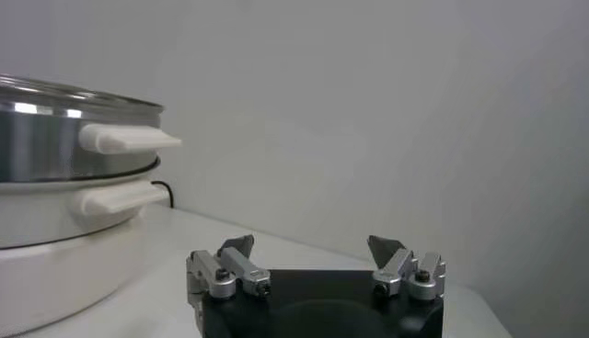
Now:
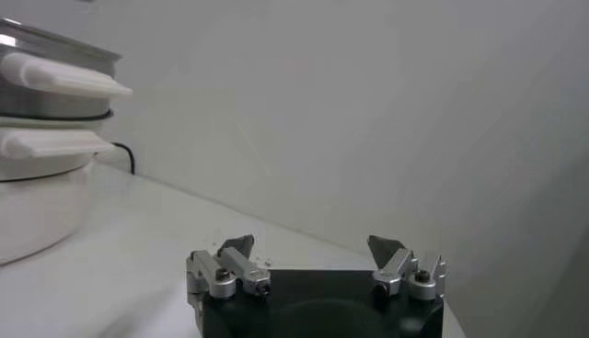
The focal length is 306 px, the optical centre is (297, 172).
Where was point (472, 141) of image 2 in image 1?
[503, 151]
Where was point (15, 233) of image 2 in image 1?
[90, 282]
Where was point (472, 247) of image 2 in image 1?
[515, 257]
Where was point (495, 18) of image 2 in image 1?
[515, 30]
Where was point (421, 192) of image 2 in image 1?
[456, 205]
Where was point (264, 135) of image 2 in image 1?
[295, 161]
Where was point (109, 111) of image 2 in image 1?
[156, 158]
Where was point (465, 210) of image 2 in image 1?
[503, 221]
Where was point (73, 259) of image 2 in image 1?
[136, 300]
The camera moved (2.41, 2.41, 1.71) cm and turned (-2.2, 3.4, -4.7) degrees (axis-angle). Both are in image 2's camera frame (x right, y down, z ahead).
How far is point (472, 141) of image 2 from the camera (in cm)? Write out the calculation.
Same point in image 1: (503, 151)
Lens distortion: small
With the camera's turn undone = (503, 151) rotated by (2.2, -3.4, 4.7) degrees = (479, 156)
Parallax in y = 156 - 141 = 15 px
Pixels from centre = 156 - 172 = -16 px
Depth = (focal length × move down - pixels from centre × move ahead) / parallax = (306 × 2.41 - (-16) × 1.71) / 15 = (737.46 - (-27.36)) / 15 = 764.82 / 15 = 51.0 cm
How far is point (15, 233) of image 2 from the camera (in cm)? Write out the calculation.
Same point in image 1: (90, 282)
Lens distortion: small
With the camera's turn undone = (90, 282) rotated by (2.2, -3.4, 4.7) degrees = (57, 255)
Parallax in x = 57 - 15 = 42 px
Pixels from centre = 57 - 297 = -240 px
Depth = (focal length × move right - pixels from centre × move ahead) / parallax = (306 × 2.41 - (-240) × 1.71) / 42 = (737.46 - (-410.4)) / 42 = 1147.86 / 42 = 27.3 cm
